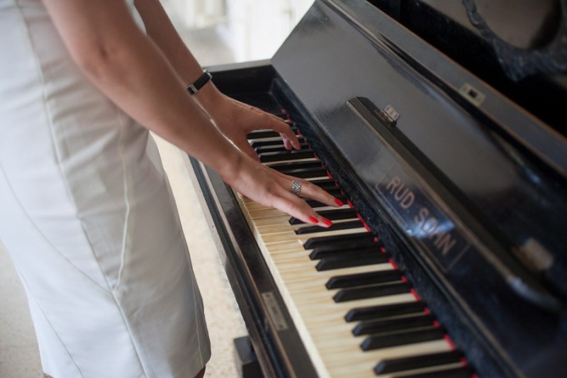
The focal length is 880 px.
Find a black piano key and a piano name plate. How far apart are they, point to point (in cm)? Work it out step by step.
Black piano key: at (417, 362), depth ≈ 89.3 cm
Piano name plate: at (422, 219), depth ≈ 98.2 cm
Offset across the image ≈ 14.2 cm
Depth offset = 98.2 − 89.3 = 8.9 cm
Straight-line distance = √(offset across the image² + depth offset²) = √(14.2² + 8.9²) = 16.8 cm
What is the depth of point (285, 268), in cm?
102.1
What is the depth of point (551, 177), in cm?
89.6
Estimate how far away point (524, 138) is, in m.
0.922
